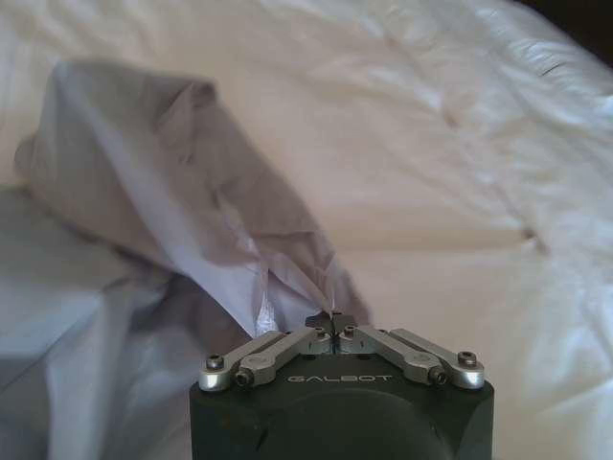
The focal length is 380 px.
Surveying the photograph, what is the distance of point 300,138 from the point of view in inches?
18.17

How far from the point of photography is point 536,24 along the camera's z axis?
1.41m

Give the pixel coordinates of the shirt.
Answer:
(192, 193)

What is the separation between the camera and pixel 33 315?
163 mm

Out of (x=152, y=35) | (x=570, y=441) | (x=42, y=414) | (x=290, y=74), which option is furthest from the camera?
(x=290, y=74)

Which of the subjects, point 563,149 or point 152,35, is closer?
point 152,35

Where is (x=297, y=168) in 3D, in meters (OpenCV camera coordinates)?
(-0.012, -0.076, 0.428)

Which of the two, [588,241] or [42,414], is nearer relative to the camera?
[42,414]

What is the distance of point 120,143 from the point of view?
26.1 cm

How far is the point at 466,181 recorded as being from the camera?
55.1 centimetres

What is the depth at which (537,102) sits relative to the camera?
754mm

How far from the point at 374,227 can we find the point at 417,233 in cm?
5.6

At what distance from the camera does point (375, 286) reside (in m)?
0.36

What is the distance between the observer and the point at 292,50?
0.62m

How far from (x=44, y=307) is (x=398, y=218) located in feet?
1.16

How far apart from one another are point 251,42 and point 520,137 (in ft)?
1.53

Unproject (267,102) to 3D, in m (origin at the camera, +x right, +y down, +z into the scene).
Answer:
(-0.051, -0.170, 0.481)

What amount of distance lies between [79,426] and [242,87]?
419 millimetres
